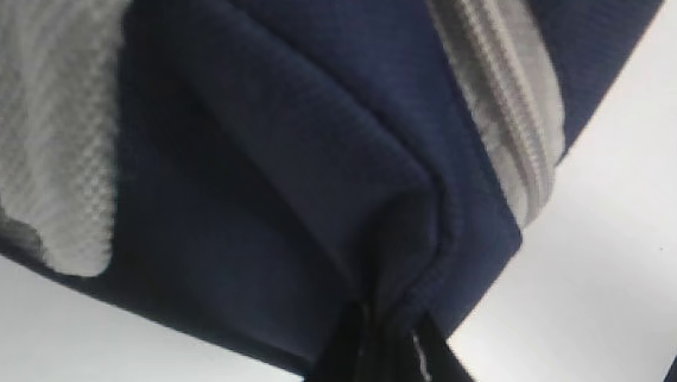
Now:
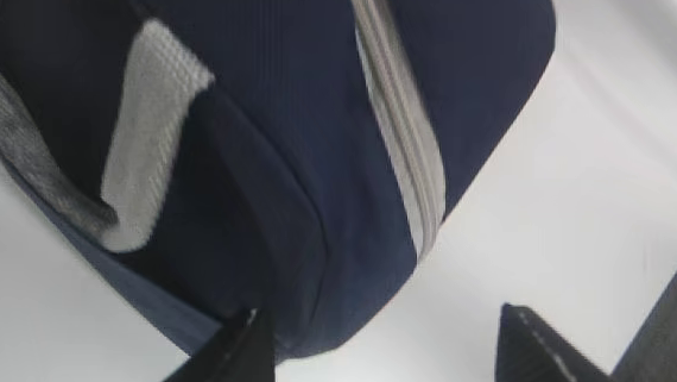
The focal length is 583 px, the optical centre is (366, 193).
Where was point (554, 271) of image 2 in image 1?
[647, 142]
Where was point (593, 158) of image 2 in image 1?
out of view
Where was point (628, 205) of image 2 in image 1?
out of view
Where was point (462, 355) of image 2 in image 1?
[547, 260]
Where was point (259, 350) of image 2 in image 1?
on the gripper
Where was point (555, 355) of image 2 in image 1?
on the gripper
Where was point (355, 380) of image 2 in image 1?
hidden
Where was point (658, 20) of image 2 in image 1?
out of view
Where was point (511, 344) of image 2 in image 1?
on the gripper
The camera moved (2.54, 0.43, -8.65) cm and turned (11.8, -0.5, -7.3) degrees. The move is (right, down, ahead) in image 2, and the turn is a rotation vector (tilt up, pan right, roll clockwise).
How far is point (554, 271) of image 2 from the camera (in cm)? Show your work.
In image 1: (647, 142)
Lens distortion: small
Without the rotation = (647, 142) rotated by (-11.8, 0.5, 7.3) degrees = (653, 299)
Shift in x = 653 - 554 = 99 px
Pixels from centre = 653 - 366 = 287 px
Depth = (focal length · move right - pixels from centre · move ahead) / shift = (583 · 2.54 - 287 · (-8.65)) / 99 = (1480.82 - (-2482.55)) / 99 = 3963.37 / 99 = 40.0 cm
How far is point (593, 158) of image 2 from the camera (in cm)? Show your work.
In image 1: out of view, so can't triangulate
Estimated depth ≈ 44.1 cm
